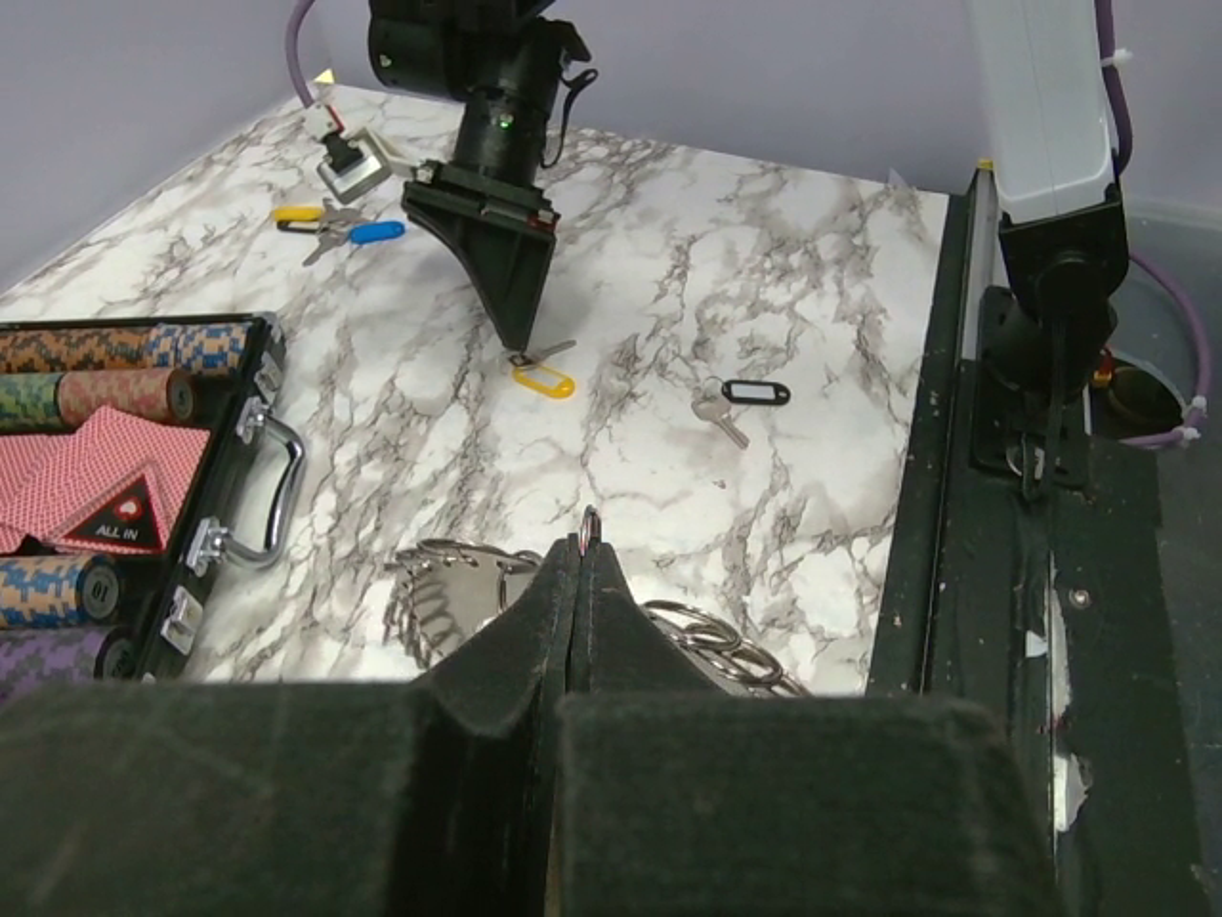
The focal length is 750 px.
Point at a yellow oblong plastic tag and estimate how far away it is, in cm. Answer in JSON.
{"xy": [541, 381], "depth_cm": 53.3}
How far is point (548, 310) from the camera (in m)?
0.586
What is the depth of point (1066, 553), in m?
0.438
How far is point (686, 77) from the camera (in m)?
0.754
